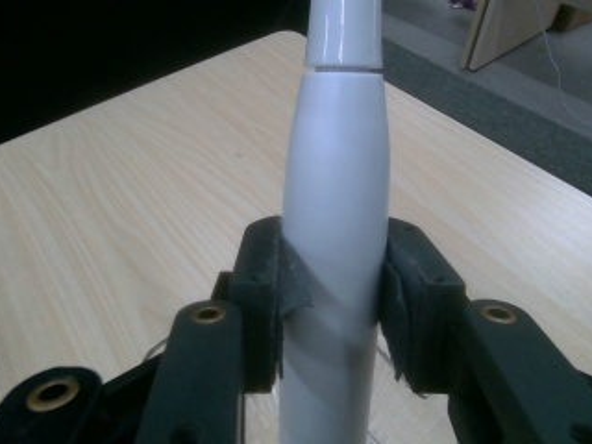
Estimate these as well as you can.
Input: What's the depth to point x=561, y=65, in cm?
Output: 153.9cm
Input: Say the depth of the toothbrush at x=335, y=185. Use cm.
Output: 8.2cm
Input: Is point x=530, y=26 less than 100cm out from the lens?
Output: nope
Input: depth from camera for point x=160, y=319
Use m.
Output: 0.292m
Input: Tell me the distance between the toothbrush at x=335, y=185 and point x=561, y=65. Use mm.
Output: 1868mm
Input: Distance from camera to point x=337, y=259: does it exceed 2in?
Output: yep
